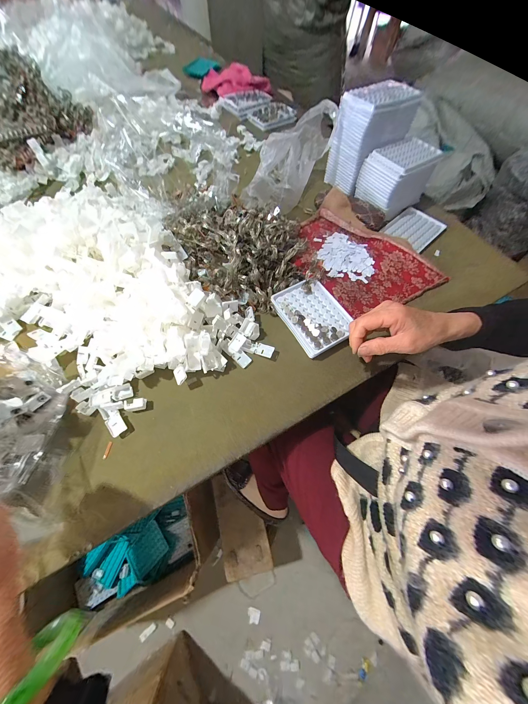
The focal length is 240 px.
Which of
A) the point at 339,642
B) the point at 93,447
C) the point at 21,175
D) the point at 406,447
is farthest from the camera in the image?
the point at 339,642

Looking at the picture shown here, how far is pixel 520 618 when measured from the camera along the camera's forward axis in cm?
12.2

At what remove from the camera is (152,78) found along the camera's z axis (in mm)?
750

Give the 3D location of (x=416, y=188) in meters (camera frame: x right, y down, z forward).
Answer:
(0.338, -0.362, 0.522)

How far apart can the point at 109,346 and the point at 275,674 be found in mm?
1071

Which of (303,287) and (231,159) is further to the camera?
(231,159)

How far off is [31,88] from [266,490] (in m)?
1.185

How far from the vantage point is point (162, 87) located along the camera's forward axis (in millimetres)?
767

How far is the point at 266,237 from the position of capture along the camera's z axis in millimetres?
401

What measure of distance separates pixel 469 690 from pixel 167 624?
1.040 metres

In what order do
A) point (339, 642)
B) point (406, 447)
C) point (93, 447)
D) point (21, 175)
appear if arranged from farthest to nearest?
point (339, 642)
point (21, 175)
point (93, 447)
point (406, 447)

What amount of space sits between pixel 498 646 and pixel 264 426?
0.820 ft

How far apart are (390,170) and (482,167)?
51.23 inches

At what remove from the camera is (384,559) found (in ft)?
0.906

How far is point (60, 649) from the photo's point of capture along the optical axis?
0.517 feet

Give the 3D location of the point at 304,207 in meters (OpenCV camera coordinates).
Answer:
(0.097, -0.345, 0.561)

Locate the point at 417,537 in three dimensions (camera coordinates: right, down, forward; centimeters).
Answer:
(11.5, 13.9, 17.6)

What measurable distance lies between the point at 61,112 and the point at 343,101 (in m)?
0.719

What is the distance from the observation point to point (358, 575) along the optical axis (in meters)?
0.313

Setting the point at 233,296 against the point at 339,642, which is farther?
the point at 339,642

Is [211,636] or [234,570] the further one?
[211,636]

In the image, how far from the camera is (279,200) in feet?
1.625

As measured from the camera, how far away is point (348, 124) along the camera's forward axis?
18.97 inches
